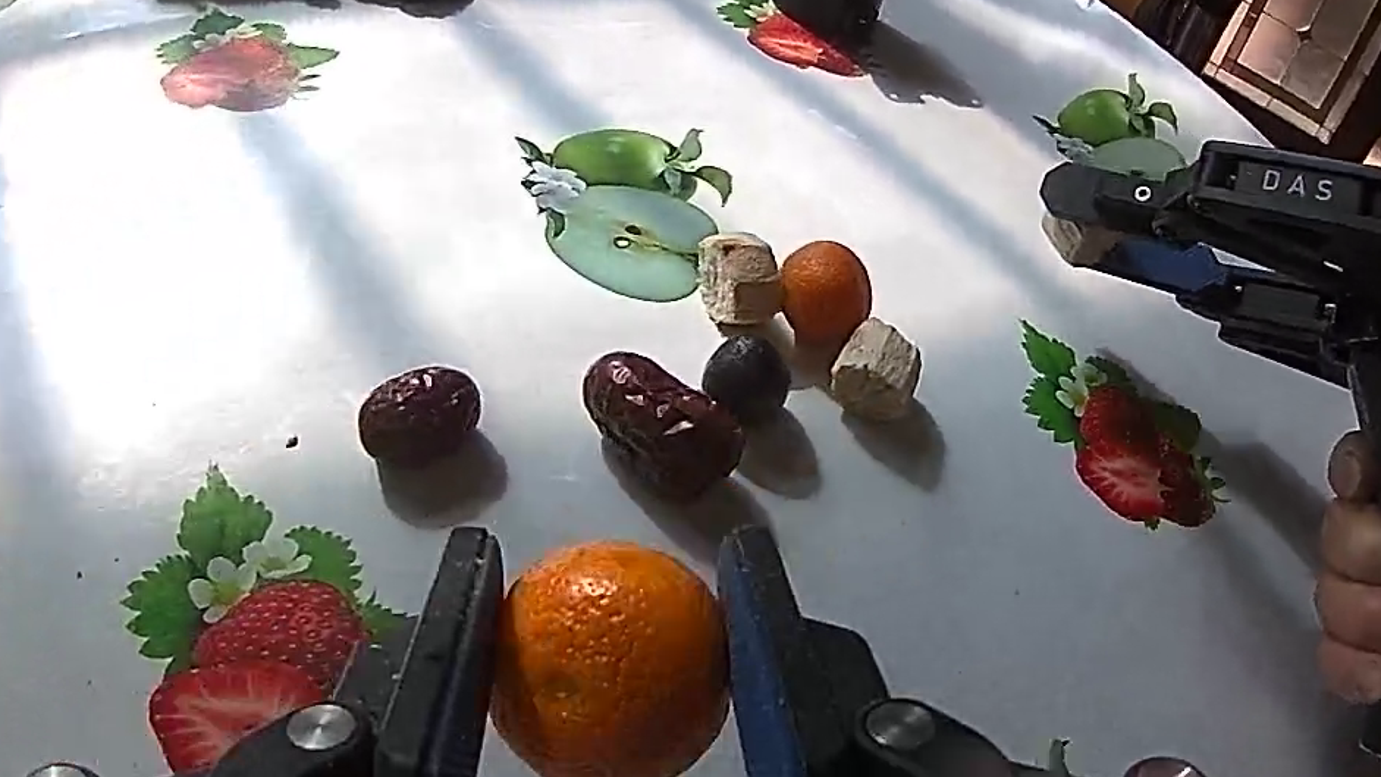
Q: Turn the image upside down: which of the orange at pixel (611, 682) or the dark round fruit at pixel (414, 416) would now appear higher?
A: the orange
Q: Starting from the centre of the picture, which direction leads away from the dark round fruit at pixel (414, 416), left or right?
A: right
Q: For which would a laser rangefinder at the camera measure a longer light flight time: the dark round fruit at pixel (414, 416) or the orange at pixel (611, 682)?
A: the dark round fruit
